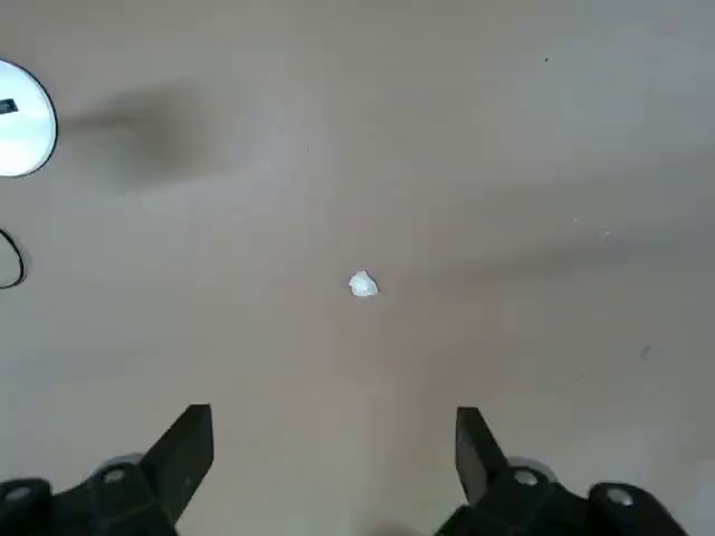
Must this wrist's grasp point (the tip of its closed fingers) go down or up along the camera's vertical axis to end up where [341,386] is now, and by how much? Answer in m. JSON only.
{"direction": "down", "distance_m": 0.107}

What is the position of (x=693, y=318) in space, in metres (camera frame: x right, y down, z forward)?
(0.434, 0.058, 0.558)

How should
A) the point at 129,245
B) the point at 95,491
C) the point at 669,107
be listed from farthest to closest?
the point at 129,245
the point at 669,107
the point at 95,491

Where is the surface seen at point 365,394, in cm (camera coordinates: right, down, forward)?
(0.9, 16.9, 60.8)

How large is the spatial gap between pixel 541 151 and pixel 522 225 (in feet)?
0.30

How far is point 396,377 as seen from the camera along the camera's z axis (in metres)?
0.60

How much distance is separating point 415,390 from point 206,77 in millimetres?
485

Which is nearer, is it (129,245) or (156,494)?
(156,494)

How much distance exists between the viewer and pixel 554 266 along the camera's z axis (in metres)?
0.55

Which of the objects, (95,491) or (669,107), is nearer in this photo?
(95,491)

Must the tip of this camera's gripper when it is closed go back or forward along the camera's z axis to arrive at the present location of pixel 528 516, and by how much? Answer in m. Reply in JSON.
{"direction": "back", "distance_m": 0.073}

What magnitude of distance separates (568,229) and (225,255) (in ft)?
1.45

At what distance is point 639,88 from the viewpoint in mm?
500

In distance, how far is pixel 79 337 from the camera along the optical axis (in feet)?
2.00

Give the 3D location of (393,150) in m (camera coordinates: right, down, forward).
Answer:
(0.042, -0.152, 0.529)

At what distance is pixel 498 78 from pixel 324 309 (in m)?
0.36

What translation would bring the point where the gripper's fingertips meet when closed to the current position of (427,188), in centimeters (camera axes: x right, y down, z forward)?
(9.2, -15.7, 38.2)

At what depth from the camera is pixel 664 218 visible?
532mm

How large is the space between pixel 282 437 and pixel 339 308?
21.6 centimetres

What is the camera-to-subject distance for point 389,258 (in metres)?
0.56

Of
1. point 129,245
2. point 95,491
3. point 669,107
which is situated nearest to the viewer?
point 95,491

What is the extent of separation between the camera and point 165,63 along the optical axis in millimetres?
520

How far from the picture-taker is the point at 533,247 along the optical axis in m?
0.55

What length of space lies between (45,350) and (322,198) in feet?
1.51

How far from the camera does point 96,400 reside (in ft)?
2.08

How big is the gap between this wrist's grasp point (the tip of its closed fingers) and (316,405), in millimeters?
482

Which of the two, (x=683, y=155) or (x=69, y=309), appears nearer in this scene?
(x=683, y=155)
